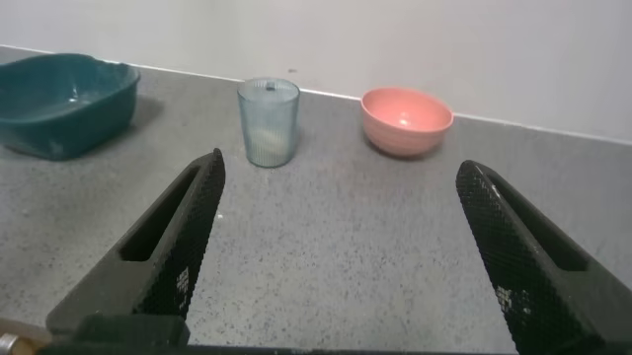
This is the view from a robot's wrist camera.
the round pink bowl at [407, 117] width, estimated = 13.8 centimeters
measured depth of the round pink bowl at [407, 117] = 56.8 centimeters
